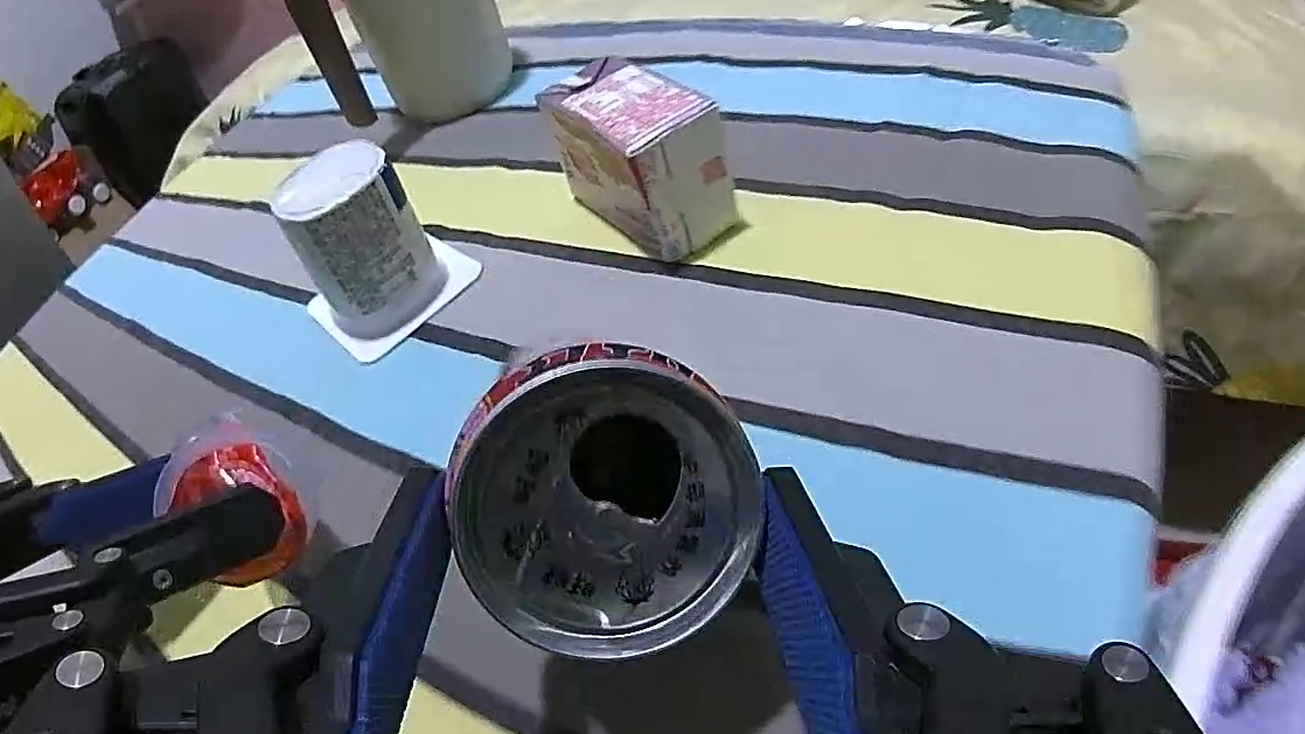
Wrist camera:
The estimated width of the red milk can at pixel column 600, row 510 is 5.0cm.
